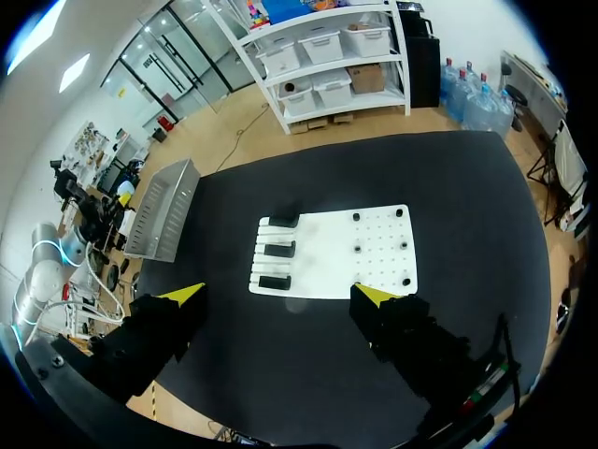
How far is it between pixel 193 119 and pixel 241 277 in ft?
12.397

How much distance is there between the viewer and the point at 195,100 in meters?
3.156

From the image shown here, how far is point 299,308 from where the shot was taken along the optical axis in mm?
314

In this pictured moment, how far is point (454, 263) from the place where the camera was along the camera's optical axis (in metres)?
0.236

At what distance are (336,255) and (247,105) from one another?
2.787 m

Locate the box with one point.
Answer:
(163, 210)

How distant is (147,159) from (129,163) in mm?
438

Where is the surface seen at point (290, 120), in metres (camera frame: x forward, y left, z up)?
(1.617, -0.028, 0.875)

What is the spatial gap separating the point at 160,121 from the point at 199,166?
2.479 metres

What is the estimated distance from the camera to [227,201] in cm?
50.1

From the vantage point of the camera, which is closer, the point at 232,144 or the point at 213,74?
the point at 232,144

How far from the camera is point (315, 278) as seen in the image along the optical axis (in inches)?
12.65

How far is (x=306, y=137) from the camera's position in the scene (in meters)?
1.647

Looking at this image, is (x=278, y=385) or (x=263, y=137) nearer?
(x=278, y=385)

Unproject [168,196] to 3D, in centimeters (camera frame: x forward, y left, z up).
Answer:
(66.9, 45.9, 8.3)

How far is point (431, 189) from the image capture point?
0.307 metres

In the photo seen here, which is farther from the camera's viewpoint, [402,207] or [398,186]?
[398,186]

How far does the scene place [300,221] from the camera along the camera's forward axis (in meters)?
0.383
